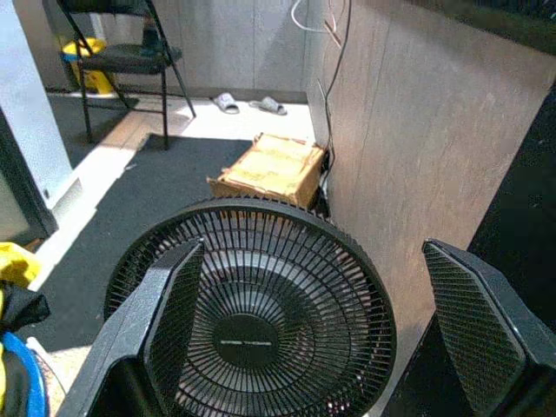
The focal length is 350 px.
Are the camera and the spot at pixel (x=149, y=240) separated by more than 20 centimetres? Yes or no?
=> Yes.
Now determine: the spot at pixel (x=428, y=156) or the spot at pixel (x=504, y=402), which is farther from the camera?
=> The spot at pixel (x=428, y=156).
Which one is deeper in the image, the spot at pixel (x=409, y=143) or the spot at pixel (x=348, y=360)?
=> The spot at pixel (x=409, y=143).
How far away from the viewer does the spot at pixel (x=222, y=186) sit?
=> ~115.8 centimetres.
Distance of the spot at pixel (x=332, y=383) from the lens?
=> ~41.9 centimetres.
